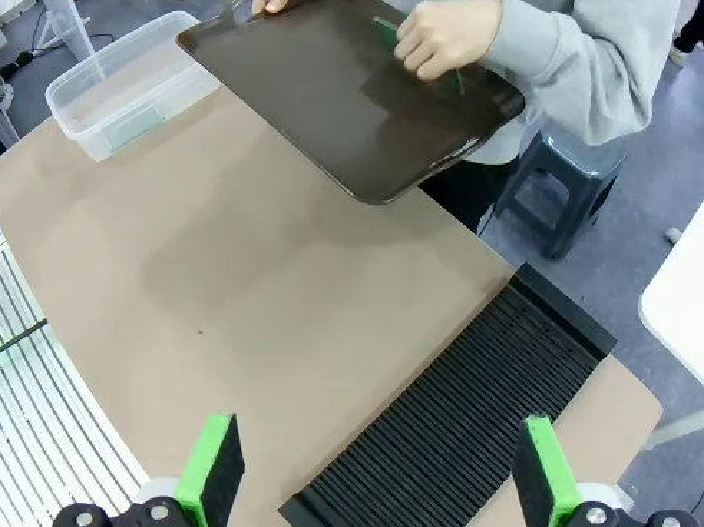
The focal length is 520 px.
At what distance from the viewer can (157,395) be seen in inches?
26.50

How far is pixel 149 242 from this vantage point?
786 mm

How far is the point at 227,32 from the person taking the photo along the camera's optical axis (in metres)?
0.701

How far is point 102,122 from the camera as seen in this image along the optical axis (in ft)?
2.569

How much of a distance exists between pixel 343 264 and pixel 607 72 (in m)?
0.457

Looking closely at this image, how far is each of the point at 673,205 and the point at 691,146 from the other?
0.443 meters

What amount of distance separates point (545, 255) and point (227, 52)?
4.725ft

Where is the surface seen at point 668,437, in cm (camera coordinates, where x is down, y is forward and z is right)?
(38.2, 94.5, 70.4)

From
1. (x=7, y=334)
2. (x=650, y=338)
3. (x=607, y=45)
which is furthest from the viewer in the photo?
(x=650, y=338)

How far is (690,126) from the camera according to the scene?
213.8 centimetres

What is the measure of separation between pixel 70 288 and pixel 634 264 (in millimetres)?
1860

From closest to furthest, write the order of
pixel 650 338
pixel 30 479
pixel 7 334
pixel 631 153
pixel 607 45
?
pixel 607 45 < pixel 30 479 < pixel 7 334 < pixel 650 338 < pixel 631 153

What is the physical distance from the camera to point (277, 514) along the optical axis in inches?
23.69

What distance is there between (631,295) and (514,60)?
4.956 feet

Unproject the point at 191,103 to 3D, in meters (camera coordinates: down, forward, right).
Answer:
(-0.307, 0.921, -0.307)

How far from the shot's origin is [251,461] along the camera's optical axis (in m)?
0.634

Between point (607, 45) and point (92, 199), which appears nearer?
point (607, 45)

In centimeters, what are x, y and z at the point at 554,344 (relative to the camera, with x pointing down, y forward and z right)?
(11.4, 68.9, 28.8)

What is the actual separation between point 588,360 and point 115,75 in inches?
39.81

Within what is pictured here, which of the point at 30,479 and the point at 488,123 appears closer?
the point at 488,123

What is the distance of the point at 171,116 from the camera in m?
0.910

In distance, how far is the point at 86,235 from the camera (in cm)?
79.4

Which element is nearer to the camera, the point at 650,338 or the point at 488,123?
the point at 488,123
